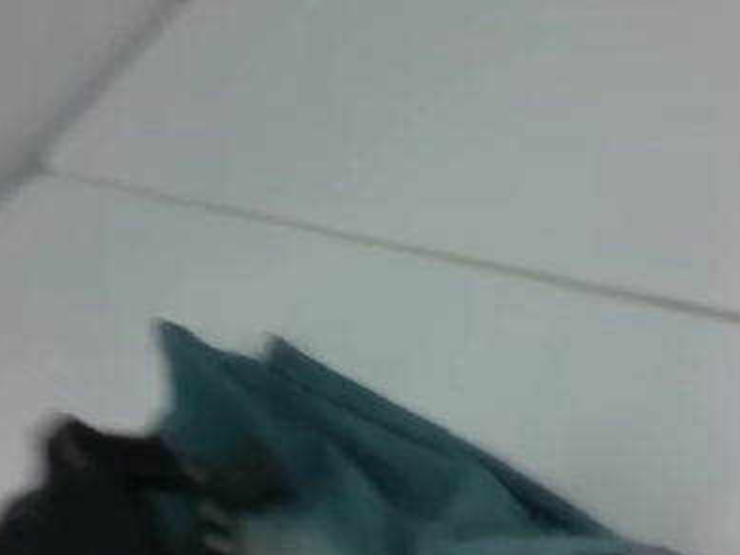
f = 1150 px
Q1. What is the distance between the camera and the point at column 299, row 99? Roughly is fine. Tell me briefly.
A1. The range from the camera to the point at column 299, row 99 is 76 cm.

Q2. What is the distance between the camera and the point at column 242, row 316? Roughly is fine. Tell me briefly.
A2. The range from the camera to the point at column 242, row 316 is 64 cm.

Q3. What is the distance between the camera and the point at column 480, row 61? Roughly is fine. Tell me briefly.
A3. The range from the camera to the point at column 480, row 61 is 69 cm.

